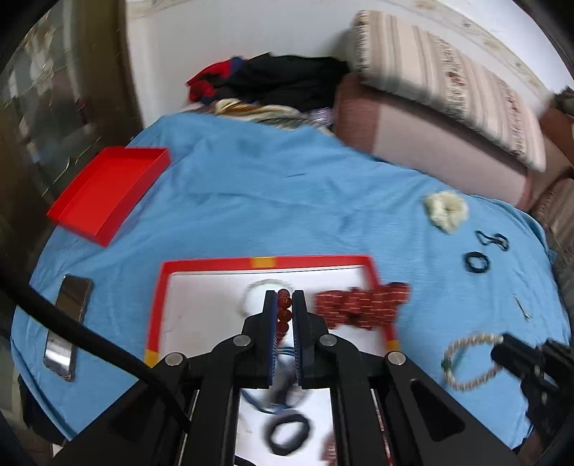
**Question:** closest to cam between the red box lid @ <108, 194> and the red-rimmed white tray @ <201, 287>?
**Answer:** The red-rimmed white tray

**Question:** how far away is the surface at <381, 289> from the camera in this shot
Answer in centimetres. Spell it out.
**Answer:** Twenty centimetres

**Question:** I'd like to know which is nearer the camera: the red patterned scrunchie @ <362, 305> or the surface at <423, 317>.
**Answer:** The red patterned scrunchie @ <362, 305>

